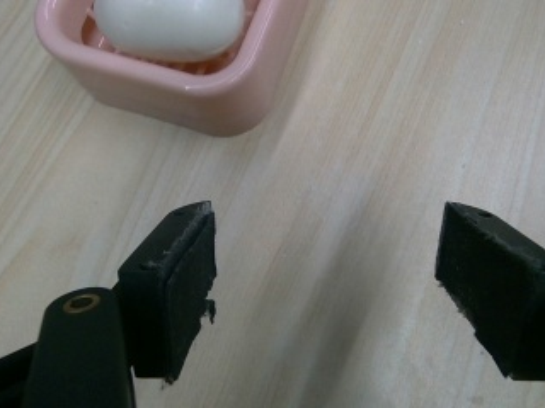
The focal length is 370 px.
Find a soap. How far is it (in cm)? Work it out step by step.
Location: (167, 26)
Endpoints: (101, 31), (240, 31)
Span in the image = 240 - 101 = 139 px
True span ≈ 4.7 cm
Distance = focal length × true span / span in the image = 370 × 4.7 / 139 = 12.5 cm
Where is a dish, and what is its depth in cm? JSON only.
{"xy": [181, 80], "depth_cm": 12.4}
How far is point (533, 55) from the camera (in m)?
0.159
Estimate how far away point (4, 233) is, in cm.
14.8
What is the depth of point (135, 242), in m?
0.146
